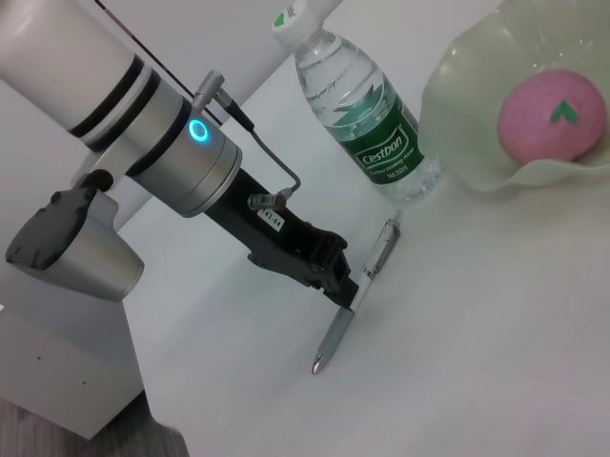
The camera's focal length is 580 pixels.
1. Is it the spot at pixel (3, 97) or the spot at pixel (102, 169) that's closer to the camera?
The spot at pixel (102, 169)
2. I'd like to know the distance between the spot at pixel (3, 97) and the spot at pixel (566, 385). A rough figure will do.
27 inches
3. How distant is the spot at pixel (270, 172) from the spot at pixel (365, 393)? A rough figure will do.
13 inches
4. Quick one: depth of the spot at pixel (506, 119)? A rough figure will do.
15 inches
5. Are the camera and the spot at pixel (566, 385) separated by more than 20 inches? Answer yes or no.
No
